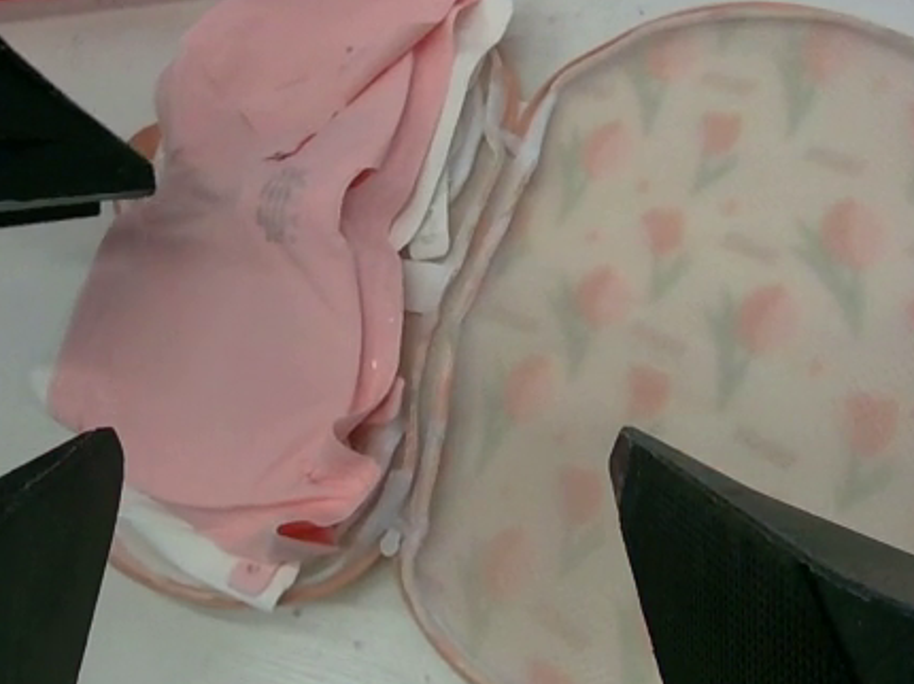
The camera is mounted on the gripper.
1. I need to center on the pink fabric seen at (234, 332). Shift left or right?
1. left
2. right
1. left
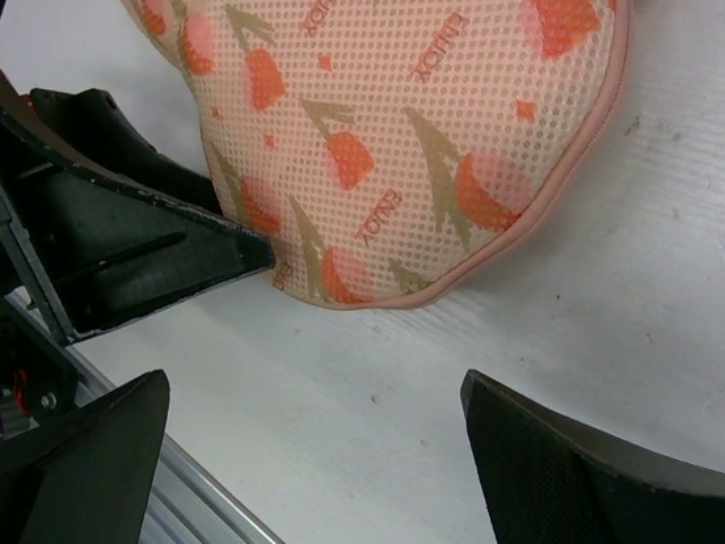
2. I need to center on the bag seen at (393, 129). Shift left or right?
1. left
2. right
2. right
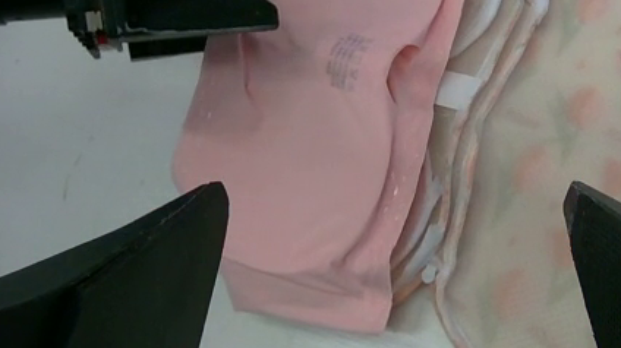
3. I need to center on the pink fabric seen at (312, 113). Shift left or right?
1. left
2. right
1. left
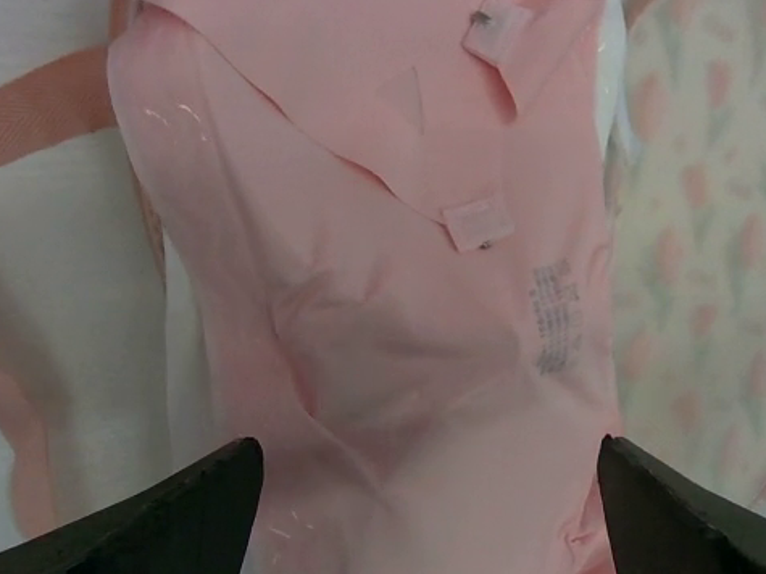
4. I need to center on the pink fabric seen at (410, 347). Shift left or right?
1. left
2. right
1. left
